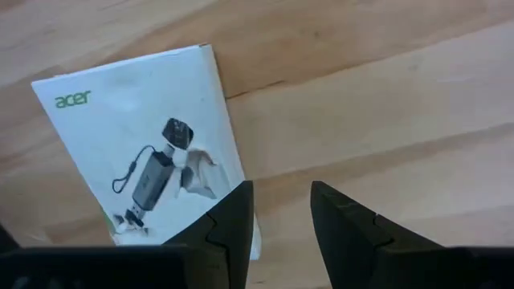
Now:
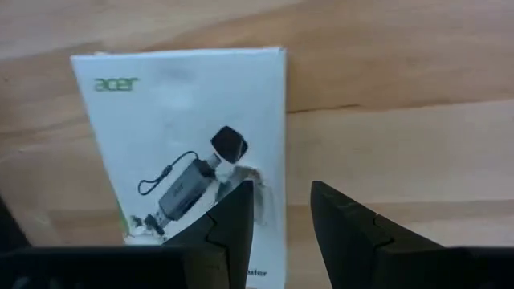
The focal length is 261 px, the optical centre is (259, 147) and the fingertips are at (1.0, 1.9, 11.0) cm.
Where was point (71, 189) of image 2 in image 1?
[59, 202]
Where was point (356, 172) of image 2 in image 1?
[298, 139]
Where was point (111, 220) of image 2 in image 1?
[97, 224]
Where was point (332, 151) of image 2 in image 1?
[272, 124]
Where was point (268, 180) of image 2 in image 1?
[217, 158]
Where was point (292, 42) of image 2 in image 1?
[213, 37]
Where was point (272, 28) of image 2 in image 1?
[195, 28]
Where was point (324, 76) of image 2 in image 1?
[247, 62]
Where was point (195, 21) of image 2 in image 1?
[132, 33]
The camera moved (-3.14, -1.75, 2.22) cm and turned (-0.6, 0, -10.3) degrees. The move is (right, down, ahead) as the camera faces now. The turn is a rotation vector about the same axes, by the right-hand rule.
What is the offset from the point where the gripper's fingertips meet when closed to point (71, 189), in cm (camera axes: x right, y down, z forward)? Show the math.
Same point in image 1: (59, 202)
Lens distortion: small
Corrected for the turn = (59, 202) rotated by (0.6, 0, 10.3) degrees = (53, 163)
Shift in y = 163 - 189 = -26 px
Pixels from centre = 163 - 147 = 16 px
Depth = (focal length * move down - pixels from centre * move ahead) / shift = (261 * (-1.75) - 16 * 2.22) / (-26) = (-456.75 - 35.52) / (-26) = -492.27 / (-26) = 18.9 cm
Right of the camera: about -13.8 cm
Down from the camera: about 3.1 cm
Offset = (right, down, depth) - fingertips = (-13.8, 3.1, 18.9) - (1.0, 1.9, 11.0) = (-14.8, 1.2, 7.9) cm
Would closing now pinch that exact spot? no
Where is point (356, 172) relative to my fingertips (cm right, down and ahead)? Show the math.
Same point in image 1: (298, 139)
Lens distortion: small
Corrected for the turn = (298, 139) rotated by (0.6, 0, 10.3) degrees = (299, 143)
Shift in x = 299 - 356 = -57 px
Pixels from centre = 299 - 259 = 40 px
Depth = (focal length * move right - pixels from centre * move ahead) / shift = (261 * (-3.14) - 40 * 2.22) / (-57) = (-819.54 - 88.8) / (-57) = -908.34 / (-57) = 15.9 cm
Right of the camera = (x - centre x) * depth / focal length = (356 - 259) * 15.9 / 261 = 5.9 cm
Down from the camera = (y - centre y) * depth / focal length = (172 - 147) * 15.9 / 261 = 1.5 cm
Offset = (right, down, depth) - fingertips = (5.9, 1.5, 15.9) - (1.0, 1.9, 11.0) = (4.9, -0.4, 4.9) cm
Would closing now pinch that exact spot? no
